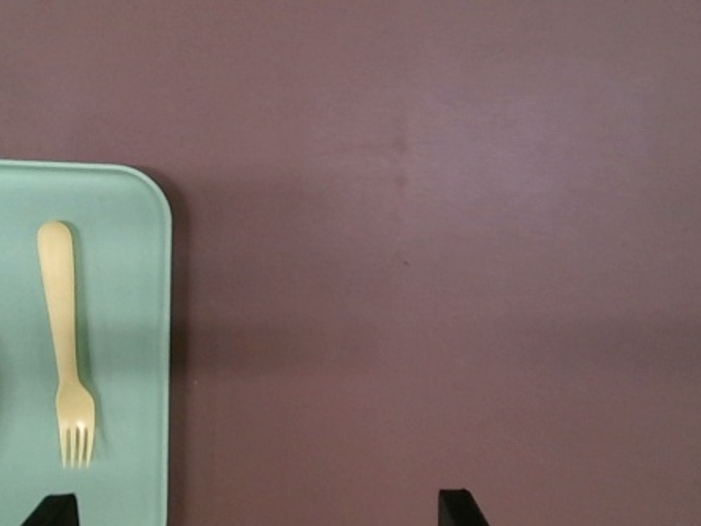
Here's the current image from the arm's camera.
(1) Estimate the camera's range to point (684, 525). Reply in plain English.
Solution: The distance between the lens and point (684, 525) is 421 mm.
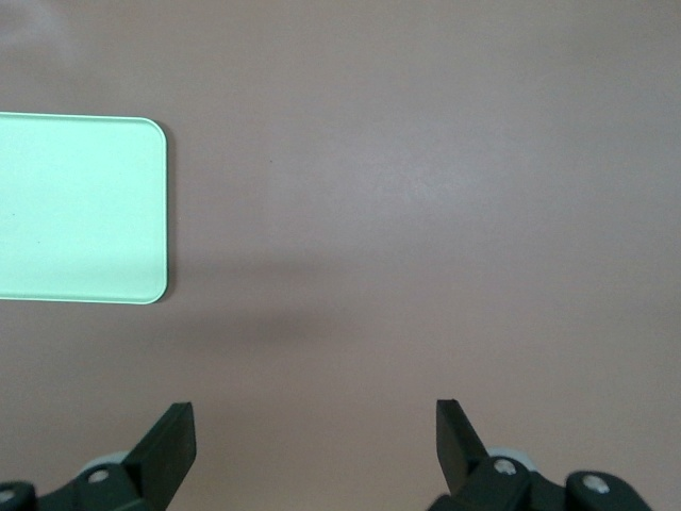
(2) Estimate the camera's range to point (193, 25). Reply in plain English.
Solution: The distance between the lens and point (193, 25) is 568 mm.
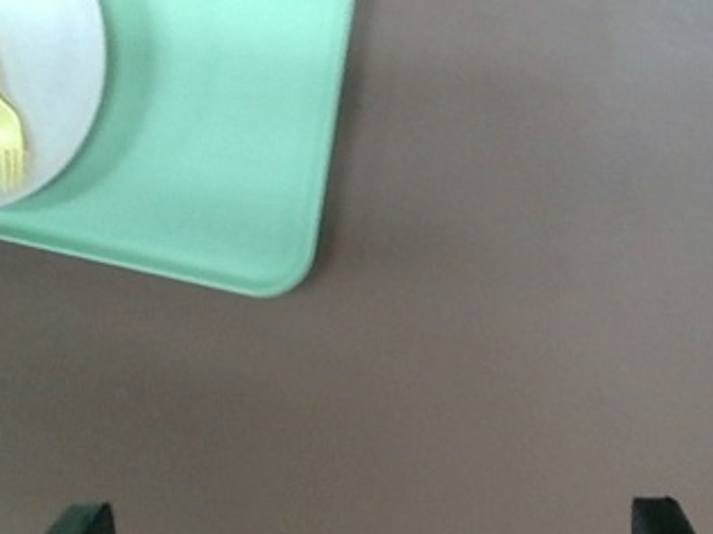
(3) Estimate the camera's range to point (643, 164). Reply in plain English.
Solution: The distance between the lens and point (643, 164) is 465 mm.
